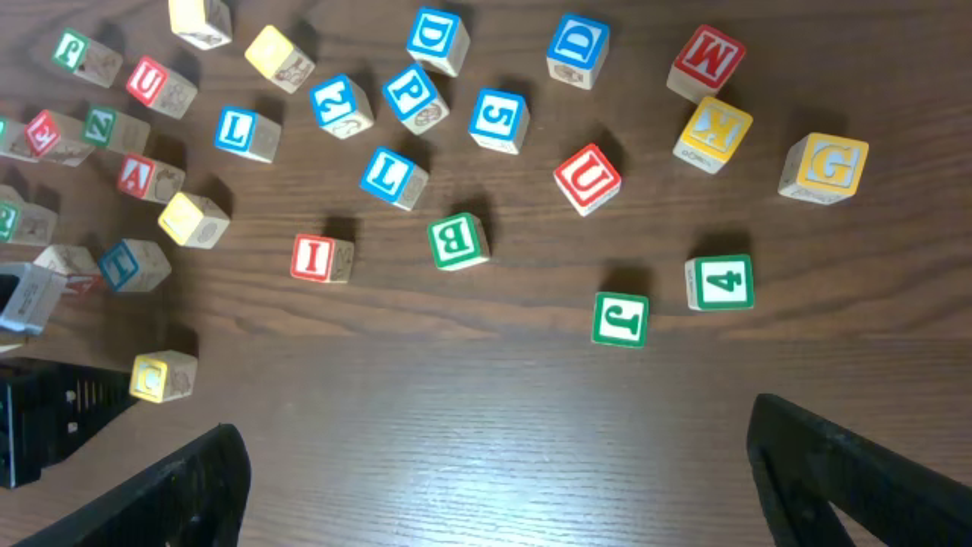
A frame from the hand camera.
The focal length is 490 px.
1. How far is the yellow-faced cube at pixel 717,128 from where the picture was taken? Tell me briefly.
Around 28.2cm.
2. Width of the red-lettered cube at pixel 588,180 please. Tell me briefly.
About 3.2cm across.
